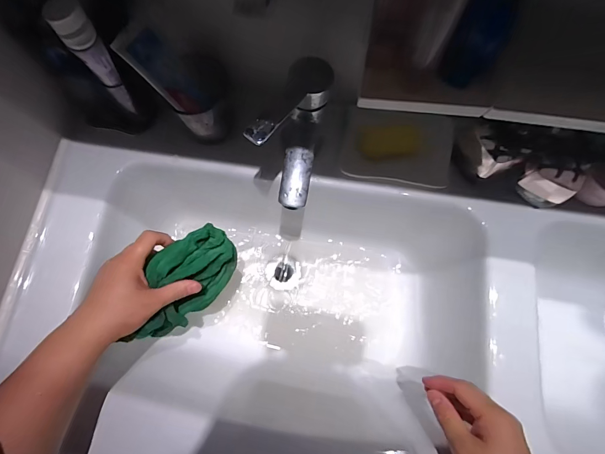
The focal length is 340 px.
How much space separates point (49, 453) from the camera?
269 millimetres

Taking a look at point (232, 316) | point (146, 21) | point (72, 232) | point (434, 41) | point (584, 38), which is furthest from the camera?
point (232, 316)

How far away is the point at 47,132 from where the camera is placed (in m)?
0.414

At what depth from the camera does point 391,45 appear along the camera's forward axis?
12.17 inches

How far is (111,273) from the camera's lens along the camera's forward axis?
1.066ft

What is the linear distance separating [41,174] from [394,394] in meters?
0.568

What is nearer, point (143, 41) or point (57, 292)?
point (143, 41)

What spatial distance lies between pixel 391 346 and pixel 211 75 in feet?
1.505

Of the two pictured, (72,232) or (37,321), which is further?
(72,232)

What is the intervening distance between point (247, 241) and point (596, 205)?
0.474 metres

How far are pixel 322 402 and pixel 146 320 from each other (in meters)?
0.254

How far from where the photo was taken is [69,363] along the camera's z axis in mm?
278

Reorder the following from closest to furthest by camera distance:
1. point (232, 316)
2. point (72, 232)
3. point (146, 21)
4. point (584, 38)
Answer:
point (146, 21)
point (584, 38)
point (72, 232)
point (232, 316)

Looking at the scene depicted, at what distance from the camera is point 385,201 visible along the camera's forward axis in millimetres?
568

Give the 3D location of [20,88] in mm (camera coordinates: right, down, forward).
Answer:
(-331, -162, 367)

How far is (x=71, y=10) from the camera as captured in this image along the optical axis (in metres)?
0.281

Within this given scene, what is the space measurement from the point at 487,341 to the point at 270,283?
1.001 ft

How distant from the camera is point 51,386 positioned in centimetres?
26.6

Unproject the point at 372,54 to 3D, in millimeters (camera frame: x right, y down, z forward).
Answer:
(63, -156, 316)

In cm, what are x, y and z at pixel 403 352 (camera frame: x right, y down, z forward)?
(14.9, 18.8, 52.6)

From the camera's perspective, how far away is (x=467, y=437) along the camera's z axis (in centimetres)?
32.2

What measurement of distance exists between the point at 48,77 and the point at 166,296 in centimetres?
30.9
